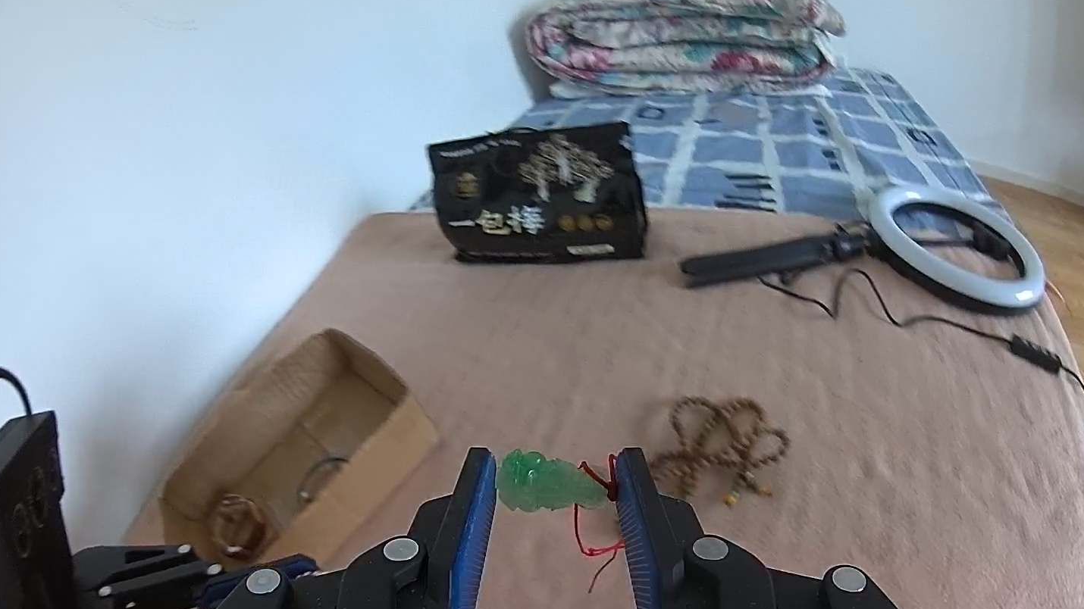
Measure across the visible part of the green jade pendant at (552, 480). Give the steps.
Actual size ≈ 1.4 cm
Edge pixels: (550, 509), (554, 459)
Size in pixels = √((554 − 550)² + (509 − 459)²) = 50 px
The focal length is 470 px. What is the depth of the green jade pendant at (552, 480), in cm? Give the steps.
Depth = focal length × actual size ÷ size in pixels = 470 × 1.4 ÷ 50 = 13.2 cm
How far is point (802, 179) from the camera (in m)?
0.585
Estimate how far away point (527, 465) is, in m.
0.122
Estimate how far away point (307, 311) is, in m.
0.576
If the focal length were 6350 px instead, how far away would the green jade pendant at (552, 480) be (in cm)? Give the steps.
Depth = focal length × actual size ÷ size in pixels = 6350 × 1.4 ÷ 50 = 177.8 cm
